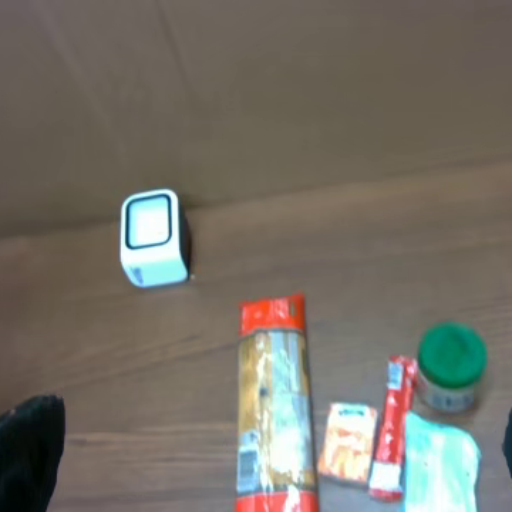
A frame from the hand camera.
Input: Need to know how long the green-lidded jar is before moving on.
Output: 94 millimetres
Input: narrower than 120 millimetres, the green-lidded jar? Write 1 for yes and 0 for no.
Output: 1
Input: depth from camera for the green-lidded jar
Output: 462 millimetres
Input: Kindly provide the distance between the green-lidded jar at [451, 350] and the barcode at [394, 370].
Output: 94 millimetres
